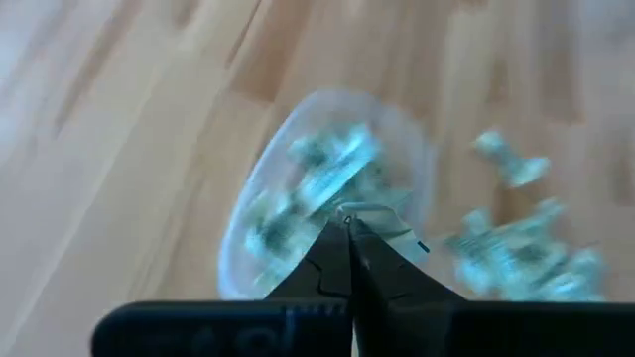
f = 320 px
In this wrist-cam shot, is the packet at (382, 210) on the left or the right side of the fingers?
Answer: Right.
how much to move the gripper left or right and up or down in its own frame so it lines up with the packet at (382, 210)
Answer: Right 0.030 m and down 0.034 m.
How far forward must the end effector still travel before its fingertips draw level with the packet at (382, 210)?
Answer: Approx. 0.095 m.
